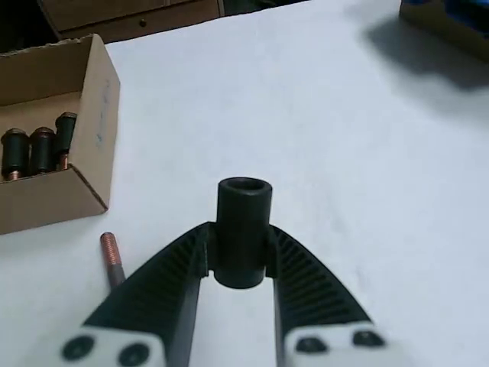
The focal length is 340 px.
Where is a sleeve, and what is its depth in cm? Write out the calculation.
Position in the image: (243, 218)
Edges: (240, 177), (240, 289)
Apparent span = 289 - 177 = 112 px
True span: about 4.3 cm
Distance = focal length * true span / apparent span = 340 * 4.3 / 112 = 13.1 cm
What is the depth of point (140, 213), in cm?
24.7
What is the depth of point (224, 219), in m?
0.129
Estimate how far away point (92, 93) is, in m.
0.259
